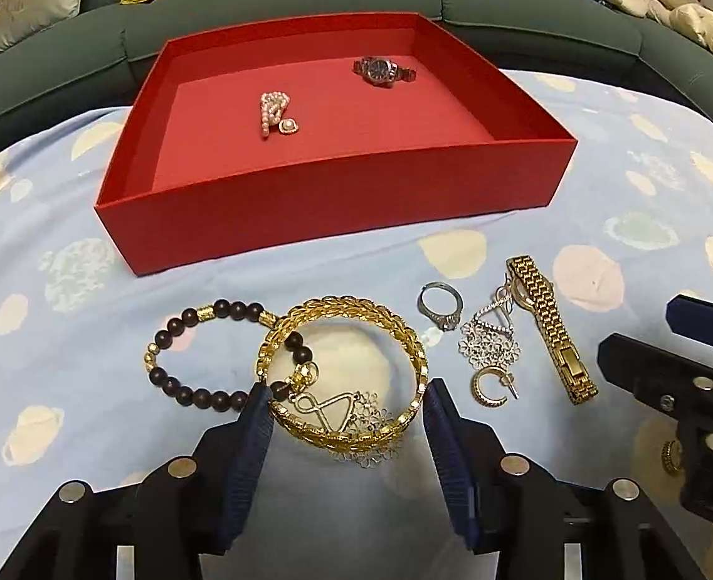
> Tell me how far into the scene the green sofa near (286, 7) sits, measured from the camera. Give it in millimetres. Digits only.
636
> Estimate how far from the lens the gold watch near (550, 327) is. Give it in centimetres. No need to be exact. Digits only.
16
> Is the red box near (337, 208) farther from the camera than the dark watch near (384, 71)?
No.
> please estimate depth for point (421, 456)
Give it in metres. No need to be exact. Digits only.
0.13
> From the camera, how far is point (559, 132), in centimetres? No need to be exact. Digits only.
18
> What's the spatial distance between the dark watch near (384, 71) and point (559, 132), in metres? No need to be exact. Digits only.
0.16
